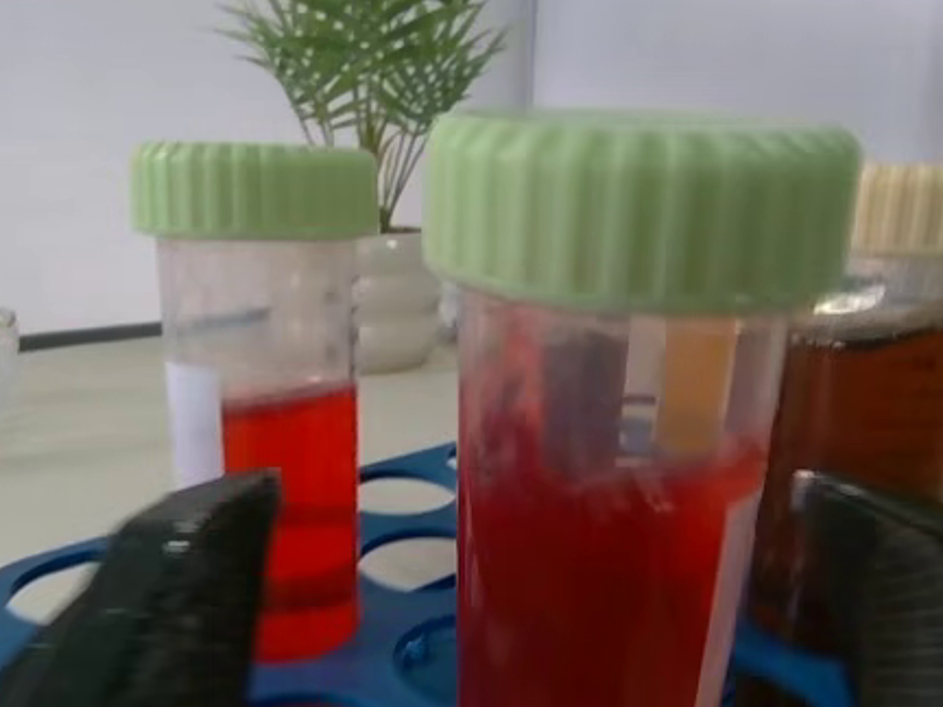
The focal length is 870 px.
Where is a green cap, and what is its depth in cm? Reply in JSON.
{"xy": [603, 212], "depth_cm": 6.6}
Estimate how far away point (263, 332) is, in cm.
12.4
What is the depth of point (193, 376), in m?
0.125
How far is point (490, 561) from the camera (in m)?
0.086
